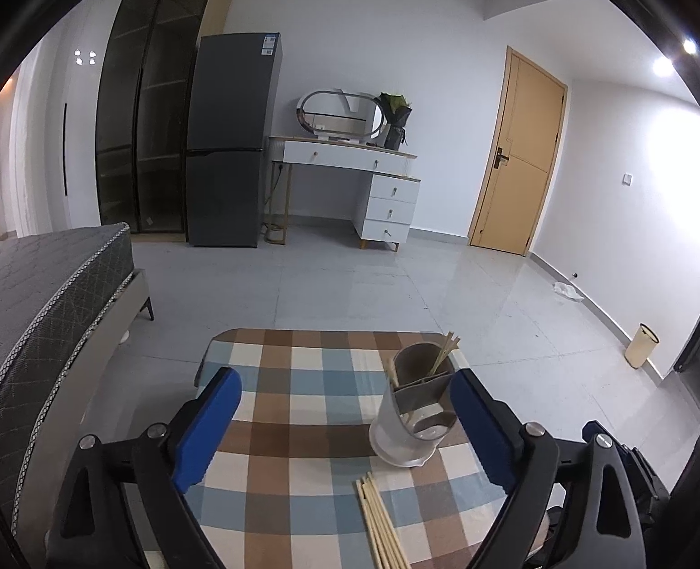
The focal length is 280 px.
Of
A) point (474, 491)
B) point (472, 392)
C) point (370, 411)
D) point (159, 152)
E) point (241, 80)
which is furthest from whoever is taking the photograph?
point (159, 152)

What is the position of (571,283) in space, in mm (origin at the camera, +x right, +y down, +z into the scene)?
(2243, -47, 2173)

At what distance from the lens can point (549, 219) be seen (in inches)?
97.02

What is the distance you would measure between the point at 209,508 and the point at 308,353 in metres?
0.363

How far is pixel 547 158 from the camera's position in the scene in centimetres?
218.7

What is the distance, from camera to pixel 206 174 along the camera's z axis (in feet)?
4.637

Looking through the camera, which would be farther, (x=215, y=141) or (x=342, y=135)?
(x=342, y=135)

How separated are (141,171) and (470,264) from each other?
256.6 cm

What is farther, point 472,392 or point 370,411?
point 370,411

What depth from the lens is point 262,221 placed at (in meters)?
1.944

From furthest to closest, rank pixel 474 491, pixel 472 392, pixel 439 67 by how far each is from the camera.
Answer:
pixel 439 67 > pixel 474 491 > pixel 472 392

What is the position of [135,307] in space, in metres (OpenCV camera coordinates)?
(-0.810, 0.077, 0.830)

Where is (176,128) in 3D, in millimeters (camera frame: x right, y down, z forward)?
(-1055, -980, 1276)

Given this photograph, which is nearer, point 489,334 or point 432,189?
point 489,334

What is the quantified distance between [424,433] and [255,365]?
0.338 metres

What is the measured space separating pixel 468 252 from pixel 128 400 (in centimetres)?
261.6

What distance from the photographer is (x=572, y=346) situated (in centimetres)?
134.1

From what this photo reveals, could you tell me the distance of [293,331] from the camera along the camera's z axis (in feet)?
2.005

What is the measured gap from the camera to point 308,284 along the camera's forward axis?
1.468 metres

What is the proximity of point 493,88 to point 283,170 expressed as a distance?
6.523ft

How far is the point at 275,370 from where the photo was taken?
50.7cm

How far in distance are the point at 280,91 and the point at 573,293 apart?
302.7cm

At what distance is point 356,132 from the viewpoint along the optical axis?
6.158 ft
